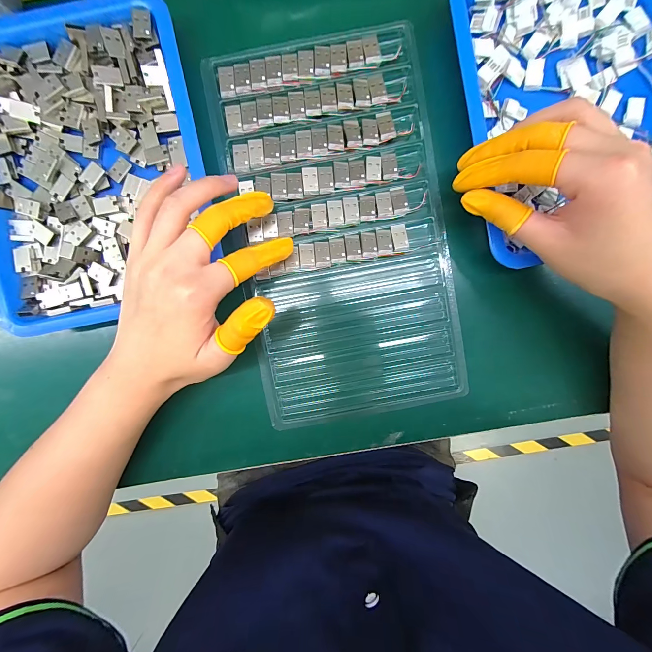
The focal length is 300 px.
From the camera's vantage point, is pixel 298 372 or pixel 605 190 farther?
pixel 298 372

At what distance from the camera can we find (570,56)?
223 mm

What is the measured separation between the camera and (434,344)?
24.9cm

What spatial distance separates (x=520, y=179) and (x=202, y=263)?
195mm

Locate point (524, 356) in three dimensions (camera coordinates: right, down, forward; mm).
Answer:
(172, 27, 257)

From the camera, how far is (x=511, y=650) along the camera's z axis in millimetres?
167

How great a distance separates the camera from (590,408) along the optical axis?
0.823ft

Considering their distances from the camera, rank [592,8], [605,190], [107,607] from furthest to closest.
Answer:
[107,607] > [592,8] > [605,190]

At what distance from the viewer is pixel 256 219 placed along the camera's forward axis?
0.764 ft

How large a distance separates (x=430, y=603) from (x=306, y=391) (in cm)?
16.4

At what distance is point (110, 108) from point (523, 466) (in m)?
1.362

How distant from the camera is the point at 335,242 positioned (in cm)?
23.6

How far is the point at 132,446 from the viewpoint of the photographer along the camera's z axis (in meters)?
0.227

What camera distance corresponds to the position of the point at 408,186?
234 millimetres

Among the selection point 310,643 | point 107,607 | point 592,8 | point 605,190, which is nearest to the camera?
point 605,190

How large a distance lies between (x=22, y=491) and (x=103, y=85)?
292 mm

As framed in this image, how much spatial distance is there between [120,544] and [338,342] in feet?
4.047

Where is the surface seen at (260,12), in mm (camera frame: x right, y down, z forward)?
(-54, -259, 245)

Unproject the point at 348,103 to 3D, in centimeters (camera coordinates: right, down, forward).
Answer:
(1.7, -16.8, 22.4)

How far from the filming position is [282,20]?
0.251m

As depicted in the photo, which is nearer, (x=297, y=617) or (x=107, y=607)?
(x=297, y=617)

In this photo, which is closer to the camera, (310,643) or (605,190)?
(605,190)

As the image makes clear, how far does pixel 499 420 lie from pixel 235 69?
13.77 inches
